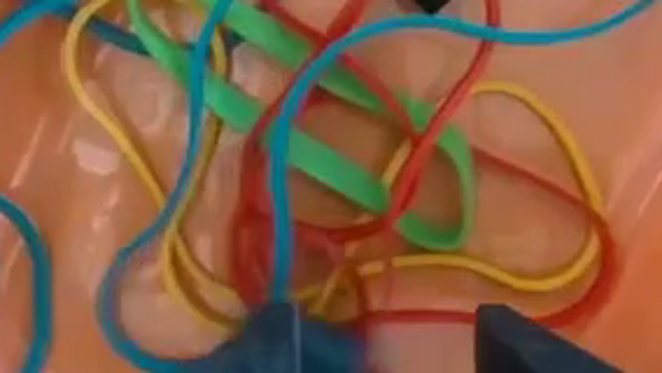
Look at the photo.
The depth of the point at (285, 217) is 14.2 centimetres.
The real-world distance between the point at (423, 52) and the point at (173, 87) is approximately 4.8 centimetres.
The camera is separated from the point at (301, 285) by 14.7 centimetres.
